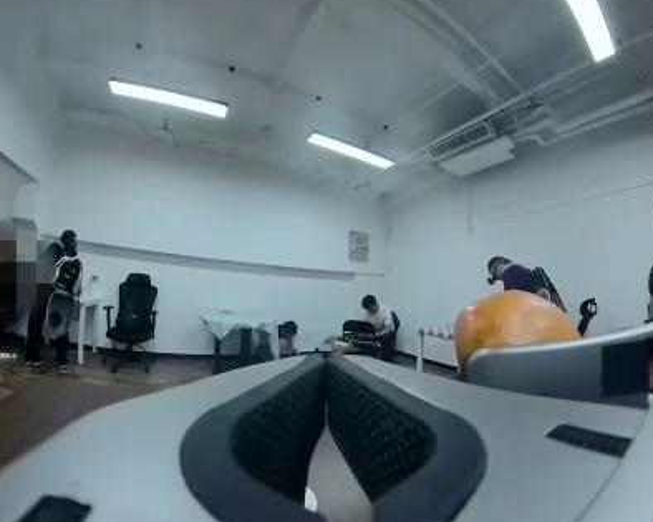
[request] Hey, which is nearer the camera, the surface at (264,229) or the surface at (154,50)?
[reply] the surface at (154,50)
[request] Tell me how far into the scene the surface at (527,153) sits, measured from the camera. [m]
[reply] 2.76 metres
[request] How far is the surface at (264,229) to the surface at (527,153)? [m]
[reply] 4.17 metres
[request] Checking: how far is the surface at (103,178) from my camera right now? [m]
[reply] 2.86 metres
